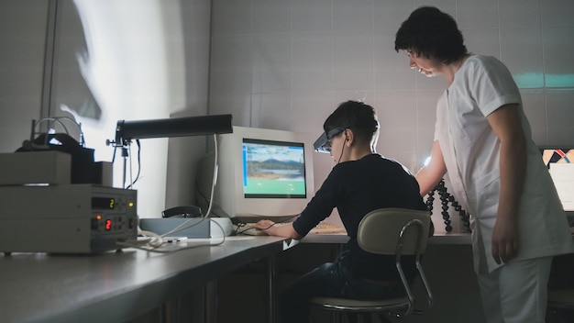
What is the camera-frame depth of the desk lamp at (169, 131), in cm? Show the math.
Edge pixels: (122, 173), (231, 115)
Real size parallel to the image plane ≈ 34.7 cm
Size in pixels = √((231 - 122)² + (173 - 115)²) = 123 px
Focal length ≈ 490 px
Distance = focal length × real size / size in pixels = 490 × 34.7 / 123 = 138.2 cm
